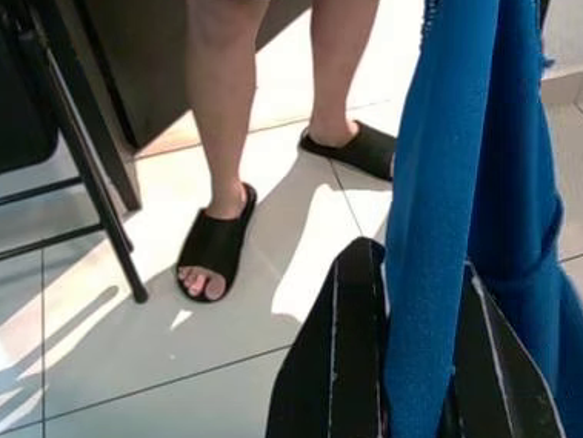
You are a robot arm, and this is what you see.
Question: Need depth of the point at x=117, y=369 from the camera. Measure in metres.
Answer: 0.977

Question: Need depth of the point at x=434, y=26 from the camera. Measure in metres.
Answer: 0.080

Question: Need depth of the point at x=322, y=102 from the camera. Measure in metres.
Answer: 1.113

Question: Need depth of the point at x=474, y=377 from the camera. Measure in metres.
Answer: 0.069

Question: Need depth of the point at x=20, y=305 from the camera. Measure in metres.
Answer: 1.066

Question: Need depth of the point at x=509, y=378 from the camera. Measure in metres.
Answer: 0.069

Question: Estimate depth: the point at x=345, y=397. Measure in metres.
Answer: 0.069

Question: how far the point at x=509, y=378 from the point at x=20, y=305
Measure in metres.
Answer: 1.104

